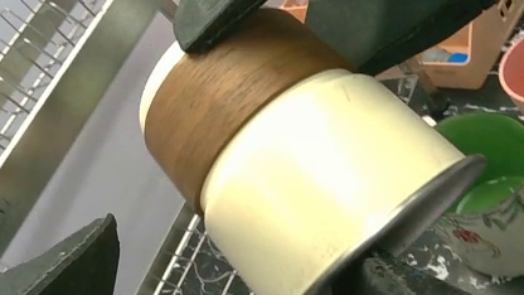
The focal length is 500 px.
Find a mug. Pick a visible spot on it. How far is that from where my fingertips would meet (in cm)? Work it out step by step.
Where the fingertips would meet: pixel (220, 236), depth: about 14.9 cm
Mug: pixel (508, 227), depth: about 36.8 cm
Forward = object depth - fingertip depth = 36.8 - 14.9 = 21.9 cm
Right of the fingertips: about 21.3 cm
Down from the fingertips: about 2.2 cm
Straight-line distance = sqrt(forward^2 + right^2 + down^2) = sqrt(21.9^2 + 21.3^2 + 2.2^2) = 30.6 cm
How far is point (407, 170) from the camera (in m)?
0.112
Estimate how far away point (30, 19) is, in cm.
52.2
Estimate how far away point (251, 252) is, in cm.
13.1
